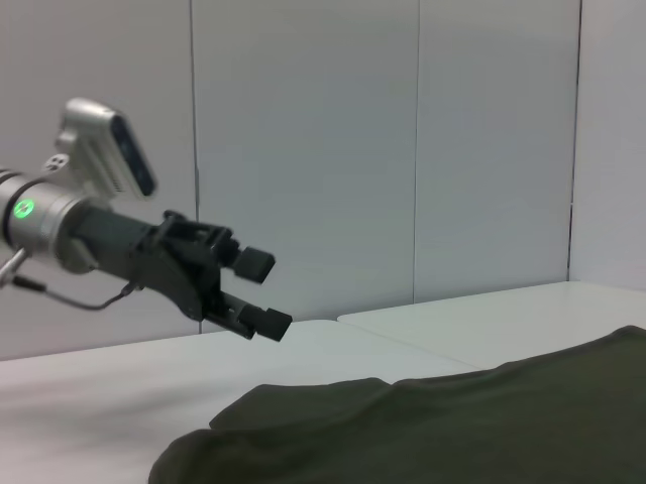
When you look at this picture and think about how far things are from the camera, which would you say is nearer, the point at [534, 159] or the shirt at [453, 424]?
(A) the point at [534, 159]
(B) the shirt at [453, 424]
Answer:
B
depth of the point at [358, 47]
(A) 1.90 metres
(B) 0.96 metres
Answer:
B
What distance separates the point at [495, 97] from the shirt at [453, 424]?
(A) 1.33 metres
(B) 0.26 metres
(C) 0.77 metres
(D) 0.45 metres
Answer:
C
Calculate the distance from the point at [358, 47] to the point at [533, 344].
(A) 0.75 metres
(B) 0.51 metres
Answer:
B
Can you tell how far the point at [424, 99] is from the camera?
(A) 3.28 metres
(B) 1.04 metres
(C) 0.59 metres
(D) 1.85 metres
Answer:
B
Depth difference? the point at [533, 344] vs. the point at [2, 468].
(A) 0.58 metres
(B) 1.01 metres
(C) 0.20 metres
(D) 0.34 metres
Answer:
D
